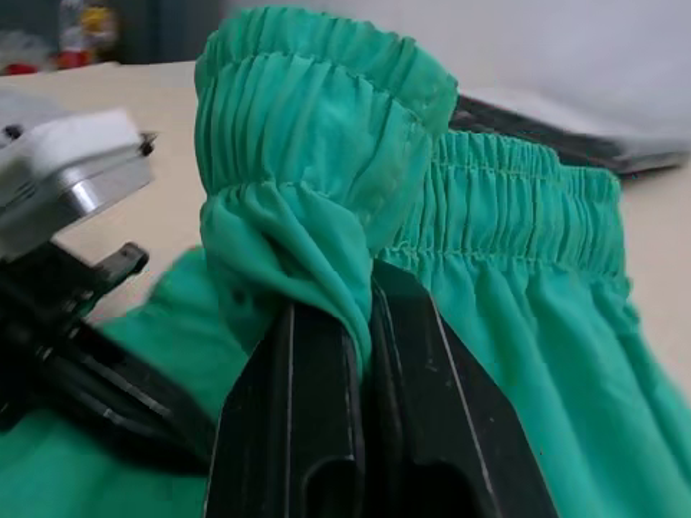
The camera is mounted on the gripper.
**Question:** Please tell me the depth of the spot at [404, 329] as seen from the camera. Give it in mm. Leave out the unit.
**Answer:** 71

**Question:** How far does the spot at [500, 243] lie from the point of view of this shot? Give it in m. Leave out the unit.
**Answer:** 0.137

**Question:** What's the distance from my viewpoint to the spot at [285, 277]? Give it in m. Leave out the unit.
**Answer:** 0.076

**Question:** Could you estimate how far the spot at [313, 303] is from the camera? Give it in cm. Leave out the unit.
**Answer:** 7.2

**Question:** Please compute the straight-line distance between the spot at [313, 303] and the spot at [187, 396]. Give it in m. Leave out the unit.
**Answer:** 0.139

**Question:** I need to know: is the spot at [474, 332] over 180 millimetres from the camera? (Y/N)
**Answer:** N.

